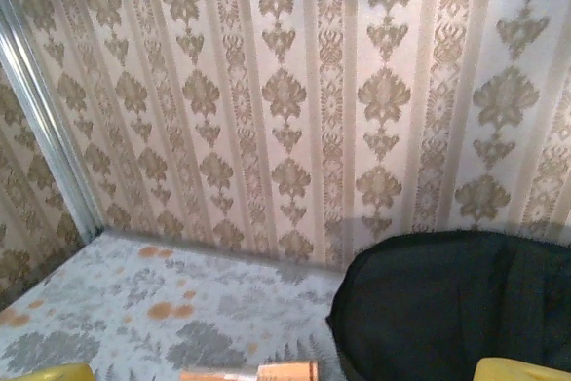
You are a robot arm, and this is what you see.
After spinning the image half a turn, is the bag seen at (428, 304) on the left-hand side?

Yes

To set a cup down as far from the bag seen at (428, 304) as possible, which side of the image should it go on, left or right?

Left

